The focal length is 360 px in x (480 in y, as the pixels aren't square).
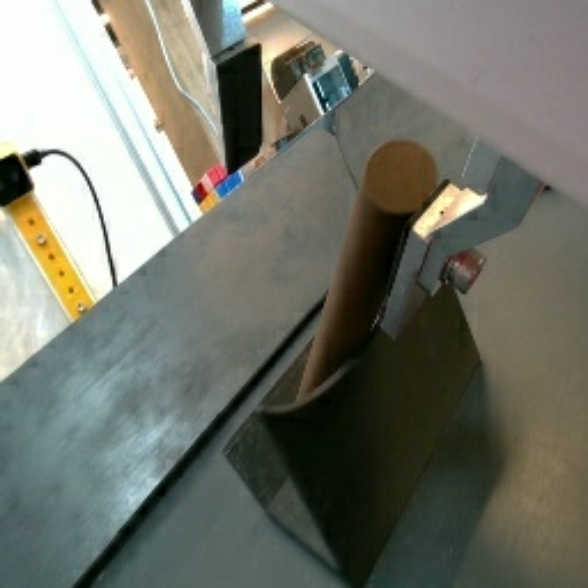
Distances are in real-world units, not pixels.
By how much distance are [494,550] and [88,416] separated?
0.36 m

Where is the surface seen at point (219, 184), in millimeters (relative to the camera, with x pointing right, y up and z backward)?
(-306, 377, -1620)

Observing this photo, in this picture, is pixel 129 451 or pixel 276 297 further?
pixel 276 297

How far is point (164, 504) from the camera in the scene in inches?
12.40

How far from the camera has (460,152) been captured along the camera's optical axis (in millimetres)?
372

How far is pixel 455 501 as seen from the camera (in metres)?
0.15

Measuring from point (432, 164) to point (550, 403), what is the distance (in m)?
0.10

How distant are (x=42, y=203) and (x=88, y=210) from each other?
0.06 m

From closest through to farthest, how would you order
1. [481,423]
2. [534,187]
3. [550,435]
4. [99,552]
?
[534,187]
[550,435]
[481,423]
[99,552]

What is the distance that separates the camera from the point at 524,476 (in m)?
0.14

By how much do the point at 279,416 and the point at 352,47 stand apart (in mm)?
96

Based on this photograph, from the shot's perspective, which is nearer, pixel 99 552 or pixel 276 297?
pixel 99 552

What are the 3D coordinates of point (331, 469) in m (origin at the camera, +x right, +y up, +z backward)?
(0.018, -0.053, -0.146)

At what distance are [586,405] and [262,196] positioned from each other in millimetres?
431

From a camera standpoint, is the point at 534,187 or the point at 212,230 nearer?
the point at 534,187

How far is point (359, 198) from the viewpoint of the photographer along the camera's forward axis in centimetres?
12.2

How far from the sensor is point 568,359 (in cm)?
16.8

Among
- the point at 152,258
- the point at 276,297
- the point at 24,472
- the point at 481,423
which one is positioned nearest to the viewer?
the point at 481,423

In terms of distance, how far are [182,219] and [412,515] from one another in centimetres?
48.2

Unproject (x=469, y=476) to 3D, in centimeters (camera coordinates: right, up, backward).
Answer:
(8.0, -5.9, -15.6)

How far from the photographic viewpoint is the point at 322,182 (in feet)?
1.76

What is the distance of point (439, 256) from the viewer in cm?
10.9

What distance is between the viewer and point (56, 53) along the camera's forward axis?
1.651 feet
